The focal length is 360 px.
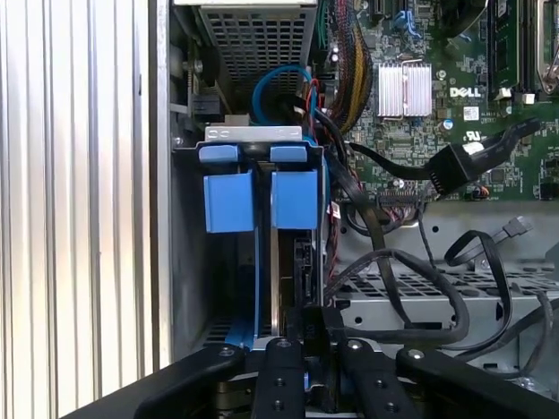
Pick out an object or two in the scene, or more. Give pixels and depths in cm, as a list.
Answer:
- disk (298, 267): 16.7 cm

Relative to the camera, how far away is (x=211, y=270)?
24.7 cm

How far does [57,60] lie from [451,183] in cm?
35.3

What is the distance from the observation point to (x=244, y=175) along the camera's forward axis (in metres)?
0.162

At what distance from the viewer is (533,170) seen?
29.7cm

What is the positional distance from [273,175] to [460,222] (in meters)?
0.220

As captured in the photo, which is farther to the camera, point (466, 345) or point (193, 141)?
point (466, 345)

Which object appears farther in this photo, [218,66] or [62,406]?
[62,406]

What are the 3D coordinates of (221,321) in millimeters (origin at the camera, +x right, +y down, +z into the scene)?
(-39, 76, 239)

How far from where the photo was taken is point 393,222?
0.943 feet

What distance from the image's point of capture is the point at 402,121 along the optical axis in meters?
0.295

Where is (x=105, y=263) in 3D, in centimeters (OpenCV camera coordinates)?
(-15.8, 4.9, 32.1)

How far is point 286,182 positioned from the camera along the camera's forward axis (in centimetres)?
16.1

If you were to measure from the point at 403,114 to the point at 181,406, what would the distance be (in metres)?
0.270

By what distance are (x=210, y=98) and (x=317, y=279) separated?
0.104m

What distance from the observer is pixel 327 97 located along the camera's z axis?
28.0 cm

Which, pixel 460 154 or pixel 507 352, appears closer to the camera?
pixel 460 154

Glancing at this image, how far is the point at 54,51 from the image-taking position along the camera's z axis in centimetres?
32.1
